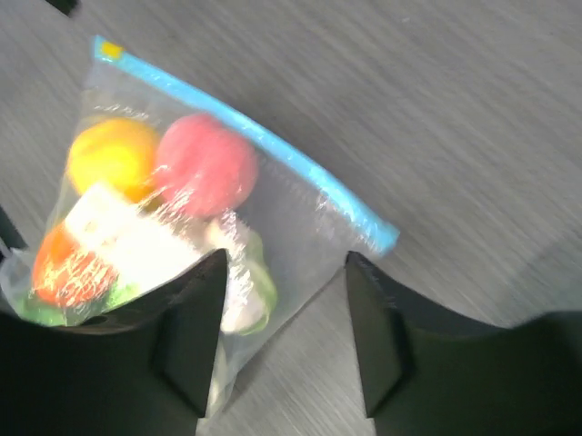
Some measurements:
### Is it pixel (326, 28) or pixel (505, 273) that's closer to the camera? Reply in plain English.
Pixel (505, 273), I think.

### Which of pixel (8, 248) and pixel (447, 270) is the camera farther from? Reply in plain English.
Pixel (8, 248) is further.

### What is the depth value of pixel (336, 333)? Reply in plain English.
It's 306 millimetres away.

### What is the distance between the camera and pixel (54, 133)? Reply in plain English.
Roughly 393 millimetres from the viewpoint.

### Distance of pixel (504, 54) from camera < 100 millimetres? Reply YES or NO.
NO.

